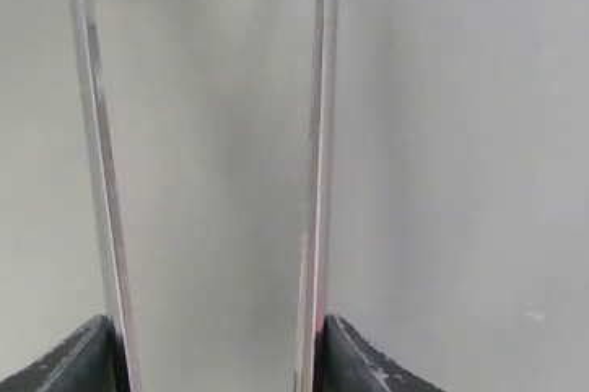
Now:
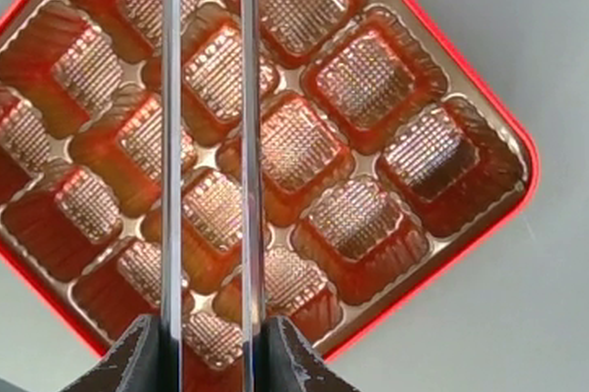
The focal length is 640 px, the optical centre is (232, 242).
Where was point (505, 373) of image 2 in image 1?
out of view
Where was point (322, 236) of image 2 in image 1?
out of view
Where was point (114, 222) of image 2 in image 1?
out of view
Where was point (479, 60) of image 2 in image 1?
out of view
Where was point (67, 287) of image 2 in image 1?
out of view
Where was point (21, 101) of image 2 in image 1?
out of view
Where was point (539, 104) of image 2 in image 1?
out of view
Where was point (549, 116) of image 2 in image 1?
out of view
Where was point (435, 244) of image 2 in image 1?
out of view
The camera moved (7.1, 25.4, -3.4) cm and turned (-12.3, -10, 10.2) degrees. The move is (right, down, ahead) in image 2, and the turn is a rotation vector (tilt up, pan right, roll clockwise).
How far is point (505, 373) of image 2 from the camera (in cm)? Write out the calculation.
Match in image 1: out of view, so can't triangulate
Depth ≈ 30.3 cm
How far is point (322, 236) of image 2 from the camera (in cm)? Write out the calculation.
Match in image 1: out of view, so can't triangulate
Depth ≈ 29.0 cm
